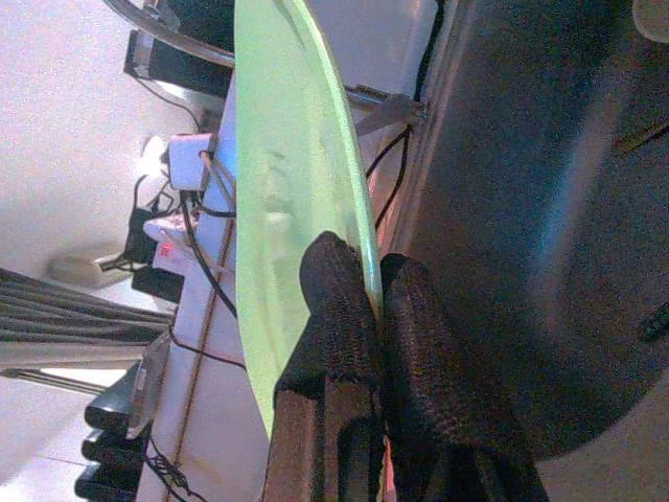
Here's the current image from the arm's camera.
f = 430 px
Prompt: Which one is farther, camera-wise: the point at x=348, y=305 or the green plate at x=282, y=199? If something is missing from the image, reply 'N/A'.
Response: The green plate at x=282, y=199.

Prompt: Pick the nearer of the point at x=614, y=74 and the point at x=457, y=357.
Response: The point at x=457, y=357.

